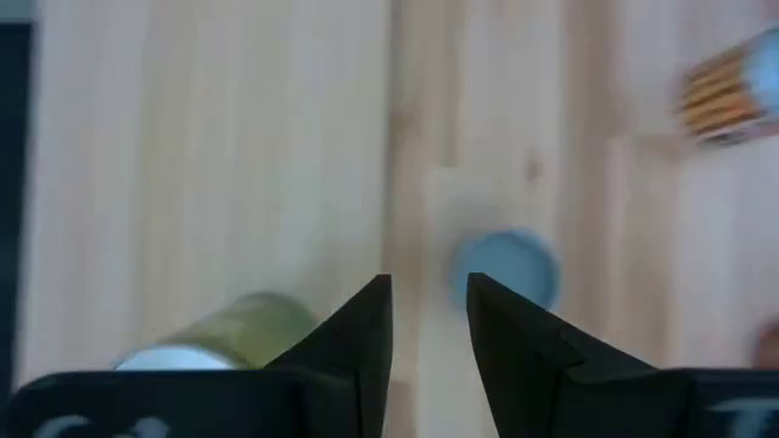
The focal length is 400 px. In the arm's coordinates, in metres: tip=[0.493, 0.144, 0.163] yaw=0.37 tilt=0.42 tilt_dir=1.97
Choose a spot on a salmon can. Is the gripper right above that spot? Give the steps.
Salmon can: at (728, 110)
Spot straight below the gripper: (412, 266)
Gap right in the image ≈ 0.196 m
Gap up in the image ≈ 0.097 m
Image right, in the arm's axes = (cos(yaw), sin(yaw)) = (cos(0.37), sin(0.37)) = (0.932, 0.362)
Image up, in the arm's axes = (-sin(yaw), cos(yaw)) = (-0.362, 0.932)
Move = gap right × image right + gap up × image up = 0.196 × (0.932, 0.362) + 0.097 × (-0.362, 0.932) = (0.148, 0.161) m
New position = tip + move = (0.493, 0.144) + (0.148, 0.161) = (0.641, 0.305) m
Length of the move = √(0.148² + 0.161²) = 0.219 m
Lined up (within 0.02 m)? 0.219 ≥ 0.02, so no
